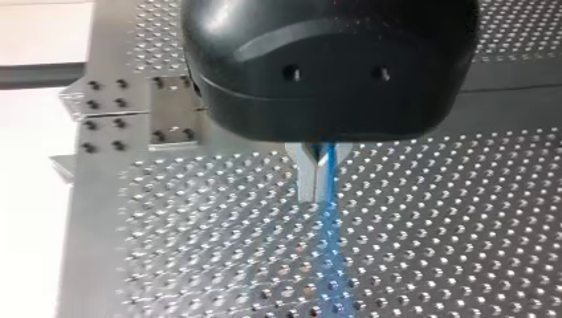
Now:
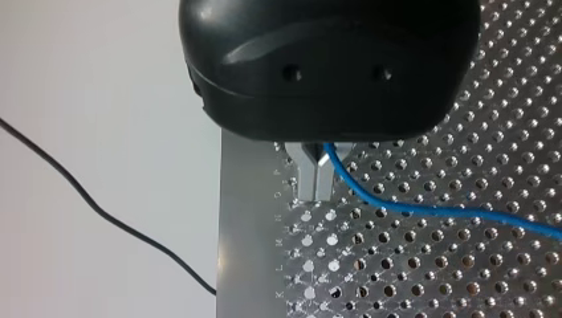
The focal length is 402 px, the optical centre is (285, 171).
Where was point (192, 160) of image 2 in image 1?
out of view
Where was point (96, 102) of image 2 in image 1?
out of view
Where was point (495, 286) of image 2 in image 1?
out of view
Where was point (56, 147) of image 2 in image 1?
out of view
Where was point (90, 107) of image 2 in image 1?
out of view
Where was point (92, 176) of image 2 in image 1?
out of view
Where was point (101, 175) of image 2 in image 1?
out of view
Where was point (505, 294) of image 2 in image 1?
out of view
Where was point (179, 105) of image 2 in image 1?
out of view
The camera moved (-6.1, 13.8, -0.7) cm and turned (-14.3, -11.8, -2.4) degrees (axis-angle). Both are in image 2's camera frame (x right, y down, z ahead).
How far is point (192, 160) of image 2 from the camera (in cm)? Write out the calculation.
Match in image 1: out of view, so can't triangulate
Depth ~ 37.2 cm
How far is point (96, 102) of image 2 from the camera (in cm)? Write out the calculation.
Match in image 1: out of view, so can't triangulate
Depth ~ 40.7 cm
